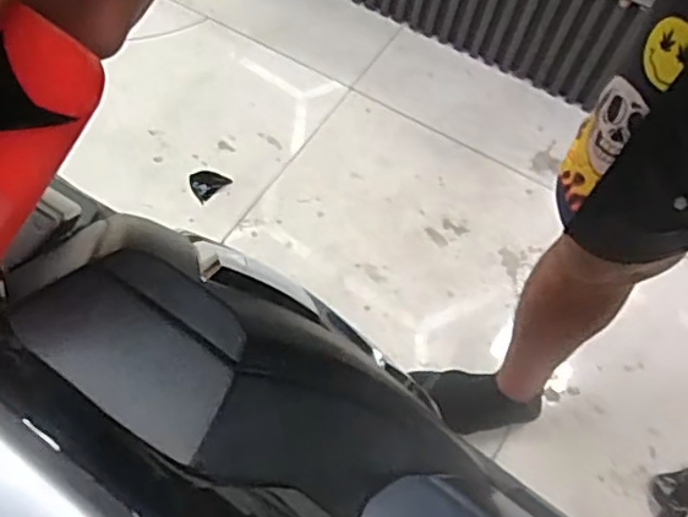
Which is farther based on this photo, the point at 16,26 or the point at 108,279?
the point at 108,279

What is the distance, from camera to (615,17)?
1.426m

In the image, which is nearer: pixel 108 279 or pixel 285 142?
pixel 108 279

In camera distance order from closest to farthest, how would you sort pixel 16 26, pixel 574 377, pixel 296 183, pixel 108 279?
pixel 16 26, pixel 108 279, pixel 574 377, pixel 296 183

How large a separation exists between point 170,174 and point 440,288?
56.9 centimetres

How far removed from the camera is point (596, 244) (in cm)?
73.6

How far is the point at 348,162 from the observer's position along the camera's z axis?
1.473 m

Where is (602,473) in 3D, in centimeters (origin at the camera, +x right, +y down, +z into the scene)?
(40.2, 33.4, 119.7)

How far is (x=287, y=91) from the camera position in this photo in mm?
1508

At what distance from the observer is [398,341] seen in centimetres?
127.5

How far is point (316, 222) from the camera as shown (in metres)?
1.385

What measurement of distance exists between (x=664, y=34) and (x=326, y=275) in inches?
31.96

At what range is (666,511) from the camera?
1177 mm

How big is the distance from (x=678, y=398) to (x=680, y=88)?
85.4cm

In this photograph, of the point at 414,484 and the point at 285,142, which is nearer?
the point at 414,484

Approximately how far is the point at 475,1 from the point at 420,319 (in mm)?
730

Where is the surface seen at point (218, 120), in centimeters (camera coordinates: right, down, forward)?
(-26.5, -29.1, 143.7)

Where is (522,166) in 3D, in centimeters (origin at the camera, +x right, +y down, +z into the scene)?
(36.4, -19.8, 150.8)

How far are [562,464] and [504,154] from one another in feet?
2.086

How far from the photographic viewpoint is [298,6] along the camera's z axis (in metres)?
1.632

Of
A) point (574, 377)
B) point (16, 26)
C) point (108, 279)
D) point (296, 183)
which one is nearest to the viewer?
point (16, 26)

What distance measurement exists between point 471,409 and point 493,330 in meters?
0.173

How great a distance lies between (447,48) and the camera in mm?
1675
